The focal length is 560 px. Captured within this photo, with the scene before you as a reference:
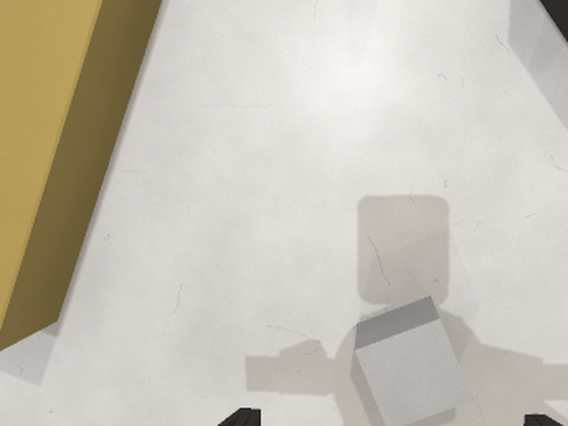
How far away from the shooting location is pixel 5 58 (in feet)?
0.626

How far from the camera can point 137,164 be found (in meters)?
0.232

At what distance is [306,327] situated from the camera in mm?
228

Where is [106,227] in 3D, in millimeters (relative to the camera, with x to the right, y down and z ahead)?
(-71, 6, 237)

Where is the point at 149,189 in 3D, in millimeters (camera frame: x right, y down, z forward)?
(-53, -9, 232)

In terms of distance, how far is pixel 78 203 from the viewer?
0.726ft

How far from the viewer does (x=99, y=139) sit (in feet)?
0.715

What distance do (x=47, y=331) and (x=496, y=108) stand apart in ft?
0.670

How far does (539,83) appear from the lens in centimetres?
20.4

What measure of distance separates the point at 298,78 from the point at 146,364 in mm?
133

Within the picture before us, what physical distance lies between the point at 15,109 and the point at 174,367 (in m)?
0.116

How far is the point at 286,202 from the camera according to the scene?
22.4cm

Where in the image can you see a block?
(410, 364)

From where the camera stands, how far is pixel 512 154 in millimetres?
208
